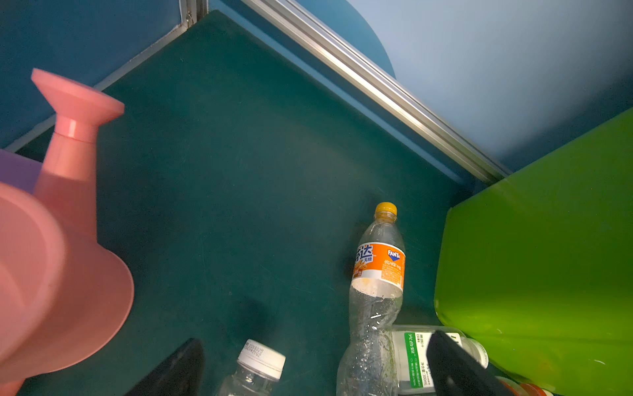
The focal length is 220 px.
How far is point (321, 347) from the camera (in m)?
0.255
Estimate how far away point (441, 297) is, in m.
0.332
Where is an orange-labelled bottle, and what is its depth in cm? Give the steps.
Location: (378, 268)
Edge pixels: (349, 298), (402, 301)
Size in pixels = √((402 − 349)² + (301 − 298)²) = 53 px
Actual size ≈ 6.0 cm
Depth = focal length × actual size ÷ size in pixels = 220 × 6.0 ÷ 53 = 24.9 cm
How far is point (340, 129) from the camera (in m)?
0.389
